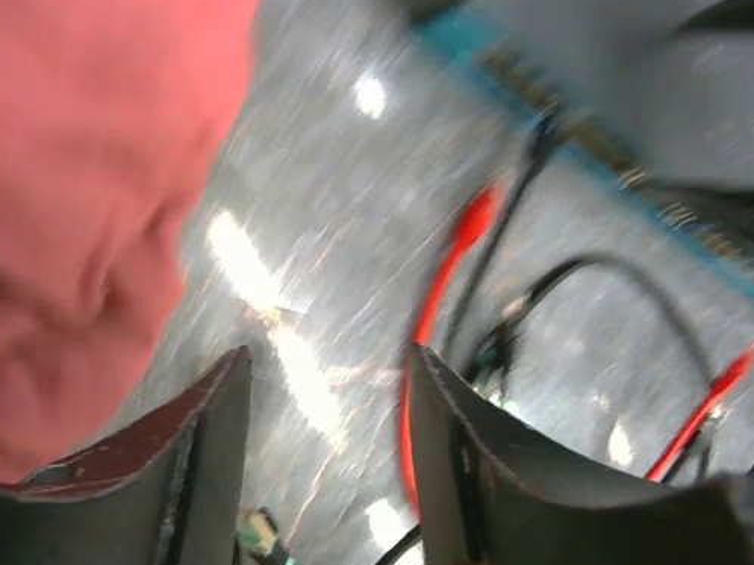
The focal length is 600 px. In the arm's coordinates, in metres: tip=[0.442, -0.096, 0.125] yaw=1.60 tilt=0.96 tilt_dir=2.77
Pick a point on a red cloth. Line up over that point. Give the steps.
Red cloth: at (46, 73)
Spot straight below the gripper: (202, 327)
Offset right in the picture ≈ -0.060 m
Offset up in the picture ≈ 0.086 m
Picture right, in the arm's axes = (cos(yaw), sin(yaw)) = (cos(1.60), sin(1.60)) = (-0.029, 1.000)
Picture up, in the arm's axes = (-sin(yaw), cos(yaw)) = (-1.000, -0.029)
Move = offset right * picture right + offset up * picture up = -0.060 * (-0.029, 1.000) + 0.086 * (-1.000, -0.029) = (-0.084, -0.062) m
New position = tip + move = (0.442, -0.096) + (-0.084, -0.062) = (0.358, -0.158) m
Length of the move = sqrt((-0.084)^2 + (-0.062)^2) = 0.104 m
Already lined up (within 0.02 m)? 0.104 >= 0.02, so no
